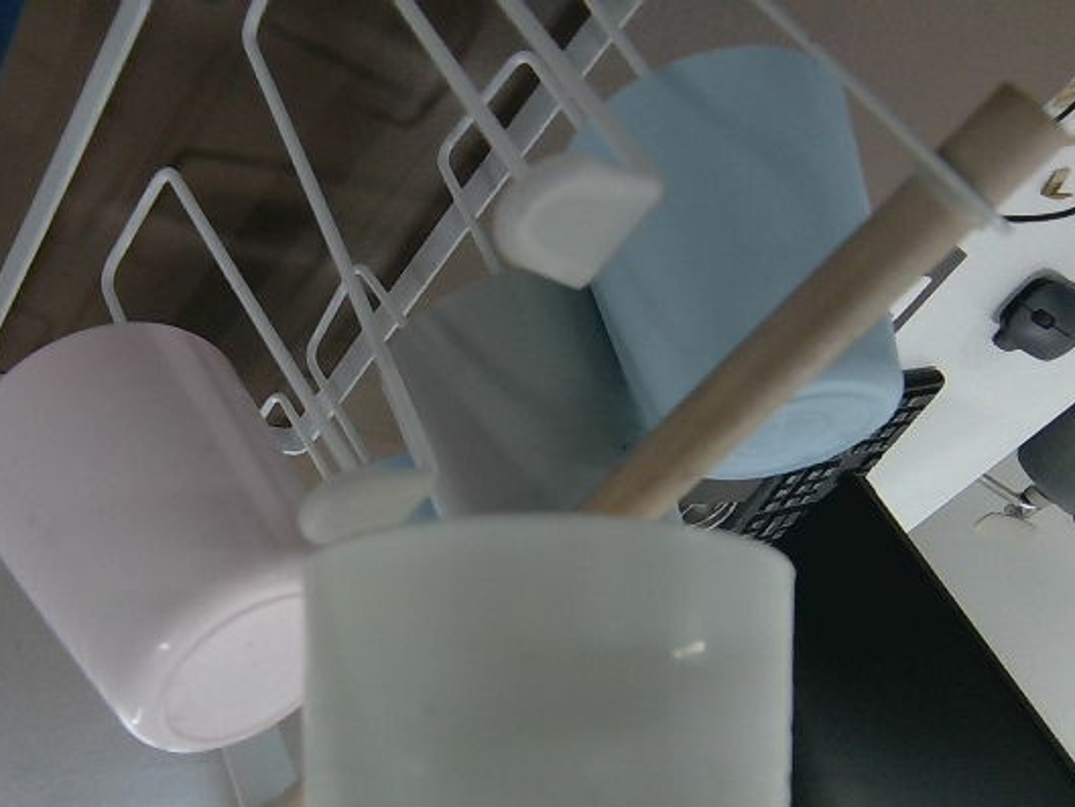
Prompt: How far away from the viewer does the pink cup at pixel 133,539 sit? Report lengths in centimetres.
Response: Approximately 19.1 centimetres.

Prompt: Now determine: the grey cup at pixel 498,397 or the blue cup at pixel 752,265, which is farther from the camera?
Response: The grey cup, it's more distant.

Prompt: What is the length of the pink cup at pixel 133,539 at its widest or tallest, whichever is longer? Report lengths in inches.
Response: About 4.0 inches.

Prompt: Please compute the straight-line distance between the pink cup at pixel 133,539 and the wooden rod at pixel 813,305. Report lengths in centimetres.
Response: My estimate is 13.6 centimetres.

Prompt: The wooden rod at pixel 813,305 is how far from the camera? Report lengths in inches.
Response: Estimated at 6.2 inches.

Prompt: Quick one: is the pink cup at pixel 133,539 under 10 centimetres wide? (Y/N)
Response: Y

